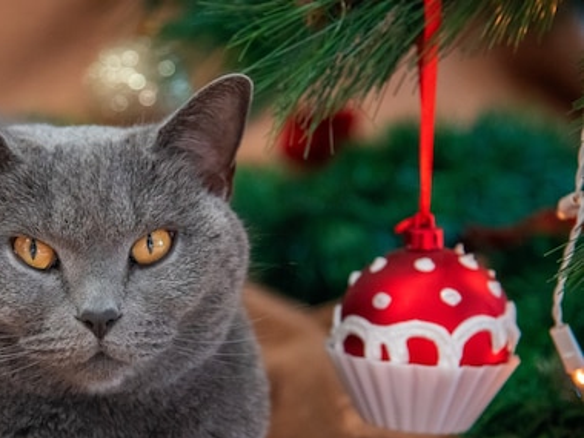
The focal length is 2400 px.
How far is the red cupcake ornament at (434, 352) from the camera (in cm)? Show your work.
Edges: (327, 341), (519, 340)
True span: about 7.9 cm
Span in pixels = sqrt((519 - 327)^2 + (341 - 340)^2) = 192 px
Depth = focal length * true span / span in pixels = 2400 * 7.9 / 192 = 98.8 cm
